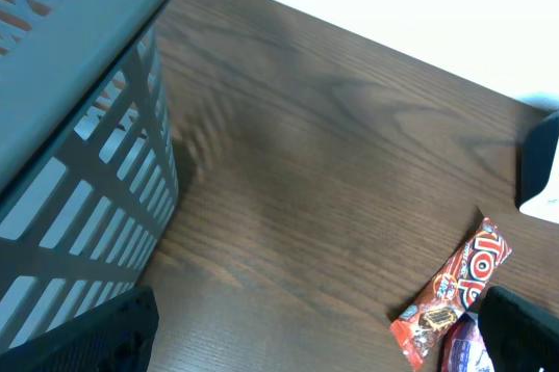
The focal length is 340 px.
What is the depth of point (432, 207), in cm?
39.2
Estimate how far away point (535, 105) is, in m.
0.47
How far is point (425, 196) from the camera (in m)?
0.40
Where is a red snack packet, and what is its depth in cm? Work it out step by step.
Position in the image: (453, 289)
Opposite edges: (403, 348), (498, 232)
Span in the image = sqrt((498 - 403)^2 + (348 - 232)^2) = 150 px
Physical span ≈ 16.0 cm
Depth = focal length * physical span / span in the image = 340 * 16.0 / 150 = 36.3 cm
